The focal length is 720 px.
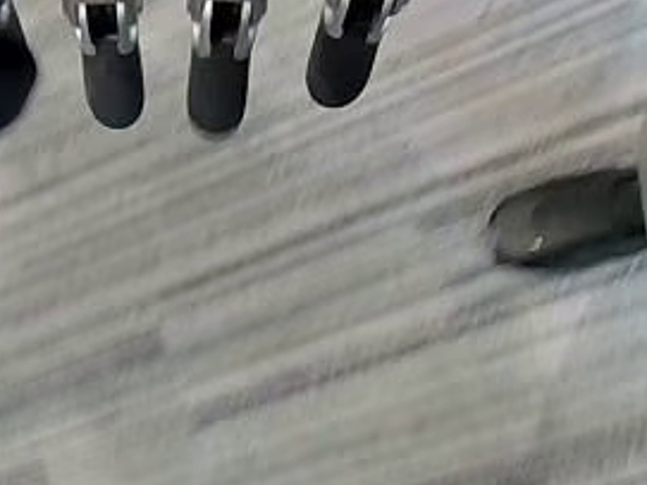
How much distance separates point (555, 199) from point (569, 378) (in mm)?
132

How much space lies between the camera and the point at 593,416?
0.570 m

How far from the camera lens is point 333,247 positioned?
23.20 inches

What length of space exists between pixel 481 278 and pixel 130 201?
0.286m

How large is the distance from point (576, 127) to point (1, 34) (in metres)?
0.588

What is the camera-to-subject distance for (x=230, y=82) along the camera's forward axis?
0.177 m

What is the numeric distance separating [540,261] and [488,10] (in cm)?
20.3

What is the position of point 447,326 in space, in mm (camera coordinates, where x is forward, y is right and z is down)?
(578, 91, 65)

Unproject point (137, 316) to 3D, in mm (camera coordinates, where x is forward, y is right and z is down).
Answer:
(575, -152, 60)

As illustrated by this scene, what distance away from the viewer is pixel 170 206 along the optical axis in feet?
1.956

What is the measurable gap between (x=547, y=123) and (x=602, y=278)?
0.123 meters

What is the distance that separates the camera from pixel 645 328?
1.907 feet

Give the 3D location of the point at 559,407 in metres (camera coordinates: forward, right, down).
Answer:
(0.571, 0.169, 0.123)

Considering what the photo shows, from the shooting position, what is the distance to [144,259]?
0.585m

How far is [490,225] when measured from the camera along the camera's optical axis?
0.591m

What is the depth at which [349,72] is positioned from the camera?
0.556 ft

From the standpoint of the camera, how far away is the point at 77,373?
0.564 metres

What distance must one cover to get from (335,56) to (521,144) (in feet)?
1.499
